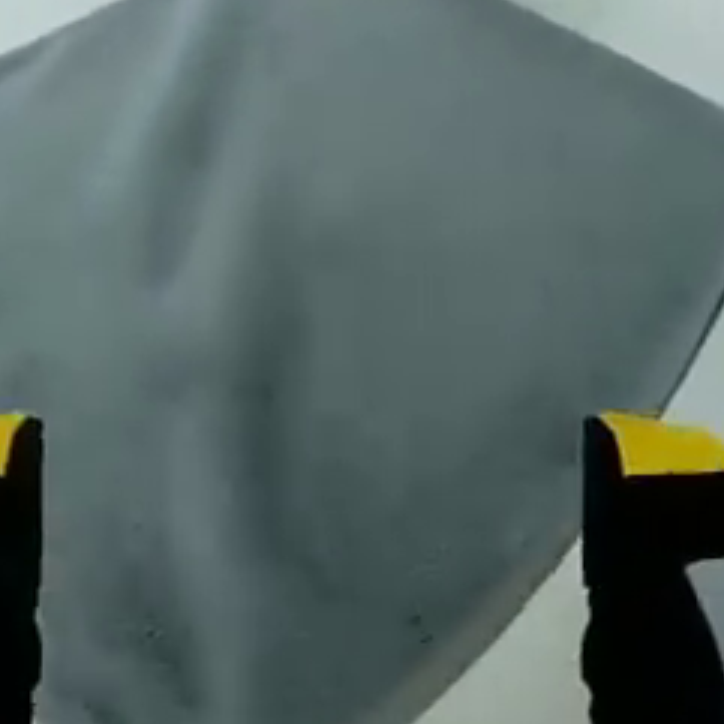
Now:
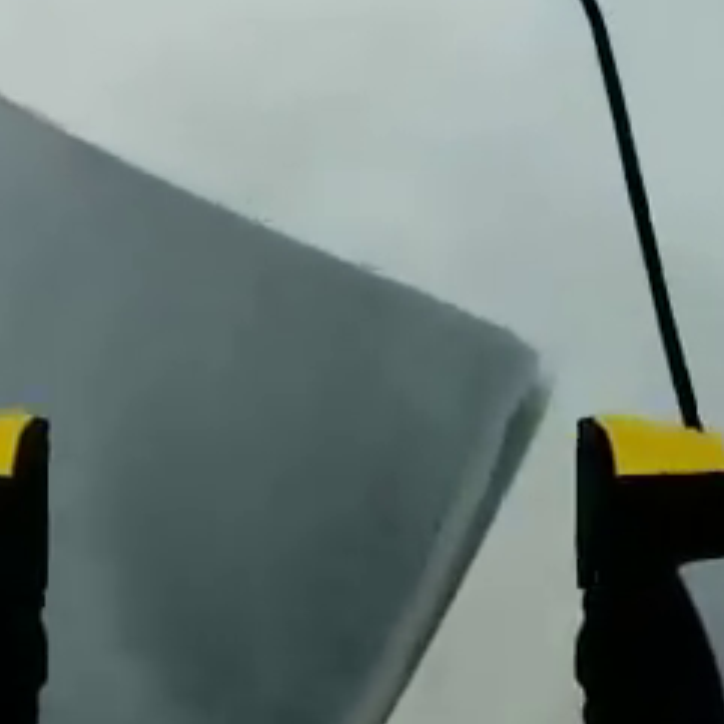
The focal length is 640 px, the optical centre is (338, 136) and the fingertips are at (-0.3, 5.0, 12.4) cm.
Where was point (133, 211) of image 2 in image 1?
[491, 25]
